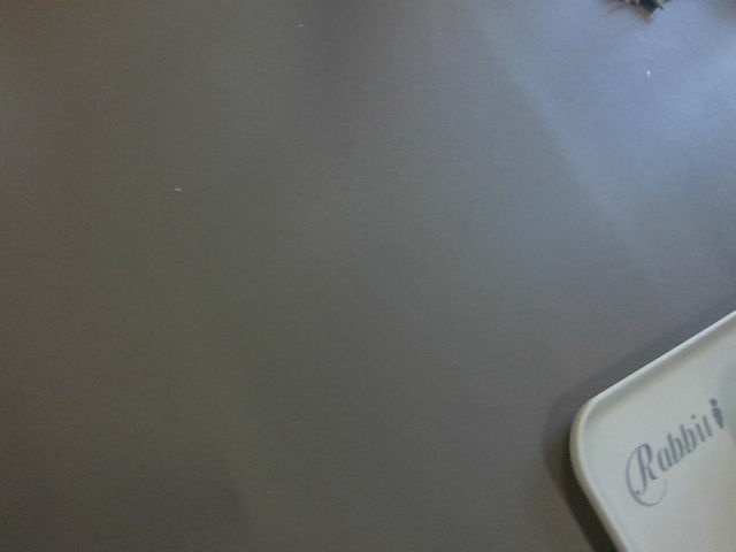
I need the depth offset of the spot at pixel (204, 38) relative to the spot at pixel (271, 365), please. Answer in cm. Approximately 6.1cm.
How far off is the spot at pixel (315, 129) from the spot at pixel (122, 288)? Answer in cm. Around 13.7cm.
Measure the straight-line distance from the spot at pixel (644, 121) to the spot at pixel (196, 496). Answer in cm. That's roughly 38.4cm.
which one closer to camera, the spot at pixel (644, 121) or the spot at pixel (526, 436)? The spot at pixel (526, 436) is nearer.
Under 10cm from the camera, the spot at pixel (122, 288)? No
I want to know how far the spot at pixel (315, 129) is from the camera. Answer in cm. About 30.7cm from the camera.
